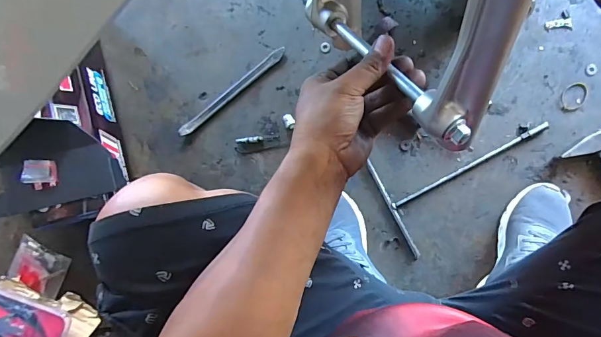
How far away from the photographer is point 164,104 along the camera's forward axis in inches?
30.22

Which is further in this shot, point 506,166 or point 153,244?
point 506,166

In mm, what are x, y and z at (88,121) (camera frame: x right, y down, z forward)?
(-357, -80, 702)

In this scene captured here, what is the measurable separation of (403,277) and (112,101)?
0.640m

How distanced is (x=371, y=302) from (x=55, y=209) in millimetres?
601

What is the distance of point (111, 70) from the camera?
2.570ft

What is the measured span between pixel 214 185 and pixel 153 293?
0.426m

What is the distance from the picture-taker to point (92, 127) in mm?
706

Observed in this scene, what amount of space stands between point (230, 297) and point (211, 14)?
0.609 m

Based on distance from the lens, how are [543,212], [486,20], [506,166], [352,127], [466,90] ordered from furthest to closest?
1. [506,166]
2. [543,212]
3. [352,127]
4. [466,90]
5. [486,20]

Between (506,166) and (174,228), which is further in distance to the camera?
(506,166)

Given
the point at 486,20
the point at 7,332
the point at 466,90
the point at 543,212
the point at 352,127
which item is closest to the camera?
the point at 486,20

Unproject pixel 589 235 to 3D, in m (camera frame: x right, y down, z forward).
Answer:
(0.260, 0.060, 0.306)

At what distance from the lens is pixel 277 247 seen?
11.56 inches

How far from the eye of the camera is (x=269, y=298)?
28.7cm

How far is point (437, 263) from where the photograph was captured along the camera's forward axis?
2.091ft

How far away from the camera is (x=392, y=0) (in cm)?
66.8

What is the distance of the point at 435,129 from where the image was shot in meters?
0.282

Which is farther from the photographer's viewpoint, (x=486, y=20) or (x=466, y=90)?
(x=466, y=90)

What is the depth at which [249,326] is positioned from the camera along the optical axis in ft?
0.915

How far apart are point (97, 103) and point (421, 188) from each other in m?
0.602

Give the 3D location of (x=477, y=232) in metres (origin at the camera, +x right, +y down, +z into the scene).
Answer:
(0.313, 0.114, 0.625)

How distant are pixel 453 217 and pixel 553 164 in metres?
0.194
